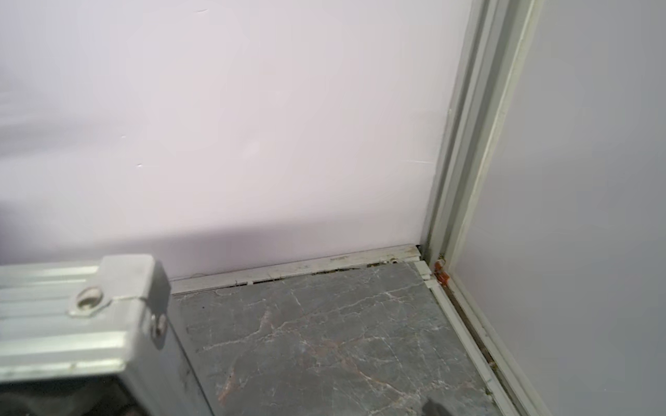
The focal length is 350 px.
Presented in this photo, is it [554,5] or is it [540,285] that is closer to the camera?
[554,5]

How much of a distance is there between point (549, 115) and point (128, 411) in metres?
0.346

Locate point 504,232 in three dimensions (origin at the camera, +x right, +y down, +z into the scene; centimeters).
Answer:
(16.4, 2.4, 37.7)

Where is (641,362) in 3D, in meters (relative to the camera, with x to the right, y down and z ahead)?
(0.202, 0.098, 0.264)

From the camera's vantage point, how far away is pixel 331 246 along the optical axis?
0.452 m

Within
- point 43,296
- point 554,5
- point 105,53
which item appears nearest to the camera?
point 43,296

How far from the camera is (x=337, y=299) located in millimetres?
388

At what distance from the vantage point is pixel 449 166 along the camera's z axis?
1.362 feet

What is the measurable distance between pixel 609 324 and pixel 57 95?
1.555ft

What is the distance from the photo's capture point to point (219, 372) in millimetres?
314

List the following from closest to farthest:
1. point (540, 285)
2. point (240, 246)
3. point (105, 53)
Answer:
point (105, 53) → point (540, 285) → point (240, 246)

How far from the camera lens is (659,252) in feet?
0.822

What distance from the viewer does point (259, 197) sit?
0.387m

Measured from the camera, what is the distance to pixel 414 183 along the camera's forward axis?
17.27 inches

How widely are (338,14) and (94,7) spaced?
203 millimetres

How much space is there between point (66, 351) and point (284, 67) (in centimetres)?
30.0

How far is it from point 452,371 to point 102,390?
319mm

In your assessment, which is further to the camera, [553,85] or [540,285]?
[540,285]

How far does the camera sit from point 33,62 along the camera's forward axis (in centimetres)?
26.4

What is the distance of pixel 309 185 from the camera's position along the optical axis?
0.399 m

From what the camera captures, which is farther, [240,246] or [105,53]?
[240,246]

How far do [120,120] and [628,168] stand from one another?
39.5cm

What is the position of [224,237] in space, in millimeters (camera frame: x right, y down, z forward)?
(-131, 32, 400)
